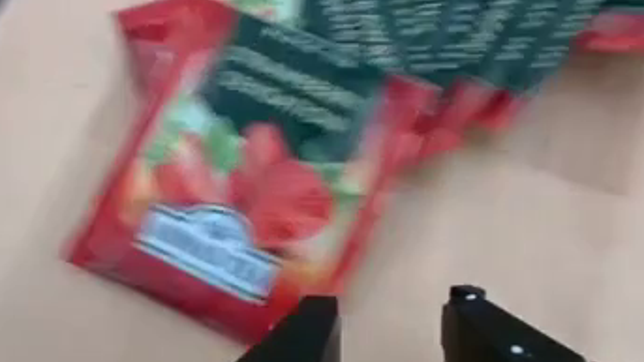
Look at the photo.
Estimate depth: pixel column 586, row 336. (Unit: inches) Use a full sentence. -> Pixel column 586, row 336 lies at roughly 5.5 inches from the camera.
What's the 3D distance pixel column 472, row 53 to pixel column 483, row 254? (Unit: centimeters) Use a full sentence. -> Pixel column 483, row 254 lies at a distance from pixel column 472, row 53 of about 5.1 centimeters.
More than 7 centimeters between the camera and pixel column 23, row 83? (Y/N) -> Y
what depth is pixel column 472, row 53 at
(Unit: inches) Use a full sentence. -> From the lens, pixel column 472, row 53 is about 6.1 inches away.
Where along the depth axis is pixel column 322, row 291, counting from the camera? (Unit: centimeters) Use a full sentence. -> The estimated depth of pixel column 322, row 291 from the camera is 14.4 centimeters.
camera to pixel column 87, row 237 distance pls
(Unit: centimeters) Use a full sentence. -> The estimated depth of pixel column 87, row 237 from the camera is 15.2 centimeters.
